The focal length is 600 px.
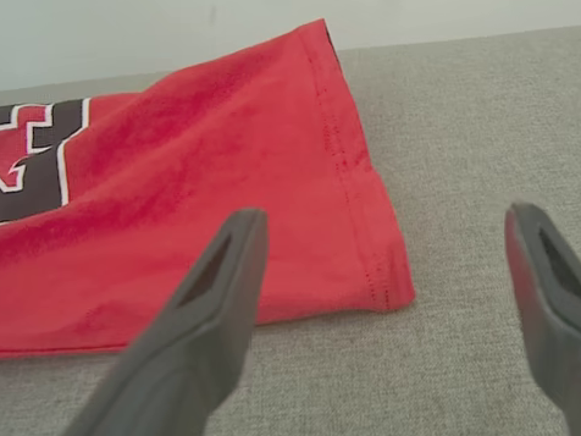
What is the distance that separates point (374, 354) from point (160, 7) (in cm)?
52.2

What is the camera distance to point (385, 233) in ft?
0.735

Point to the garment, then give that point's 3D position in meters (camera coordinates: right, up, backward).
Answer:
[27, 225], at (-0.110, -0.003, -0.277)

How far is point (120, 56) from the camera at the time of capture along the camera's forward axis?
2.173 ft

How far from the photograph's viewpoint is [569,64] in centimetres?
36.9

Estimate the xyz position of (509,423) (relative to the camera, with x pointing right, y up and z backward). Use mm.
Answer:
(68, -64, -178)

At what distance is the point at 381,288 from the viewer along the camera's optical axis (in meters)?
0.210

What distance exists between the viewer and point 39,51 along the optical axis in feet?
2.196

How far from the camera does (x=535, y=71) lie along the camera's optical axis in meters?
0.365

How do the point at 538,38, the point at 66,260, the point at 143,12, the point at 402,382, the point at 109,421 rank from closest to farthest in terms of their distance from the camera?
the point at 109,421 < the point at 402,382 < the point at 66,260 < the point at 538,38 < the point at 143,12

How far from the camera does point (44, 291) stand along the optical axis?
255mm

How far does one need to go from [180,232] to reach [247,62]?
0.112 metres

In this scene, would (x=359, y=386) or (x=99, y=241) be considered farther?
(x=99, y=241)

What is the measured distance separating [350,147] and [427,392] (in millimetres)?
133

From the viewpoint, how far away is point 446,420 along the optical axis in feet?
0.602

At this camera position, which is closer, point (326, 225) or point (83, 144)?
point (326, 225)

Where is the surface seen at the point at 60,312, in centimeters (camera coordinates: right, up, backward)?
(-8.3, -3.4, -23.8)

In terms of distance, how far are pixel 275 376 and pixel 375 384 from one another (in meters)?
0.035
